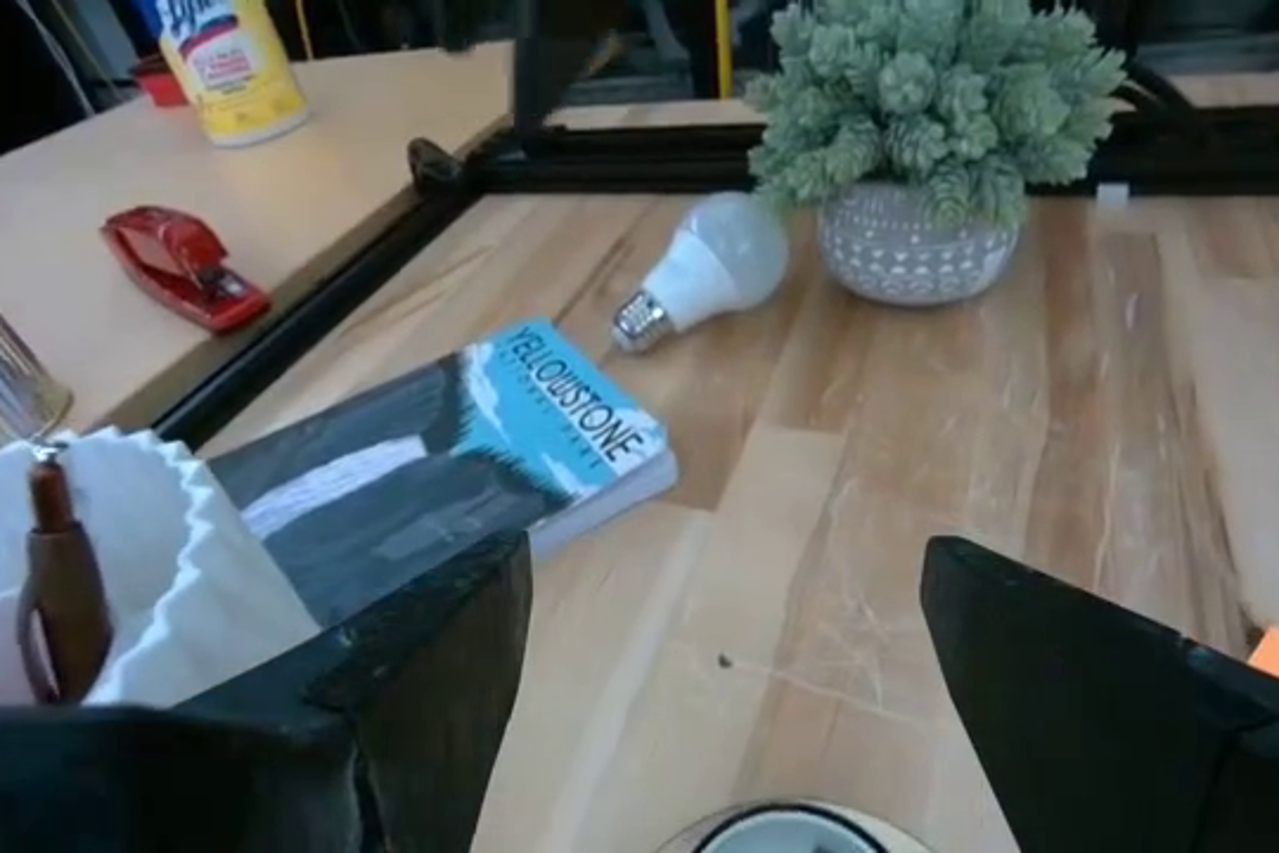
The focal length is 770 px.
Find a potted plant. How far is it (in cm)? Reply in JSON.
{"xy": [936, 98], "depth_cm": 28.8}
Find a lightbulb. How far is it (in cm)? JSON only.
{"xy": [718, 271], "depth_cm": 36.2}
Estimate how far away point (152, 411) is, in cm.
43.5
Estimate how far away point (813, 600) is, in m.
0.25
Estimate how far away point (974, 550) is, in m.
0.10
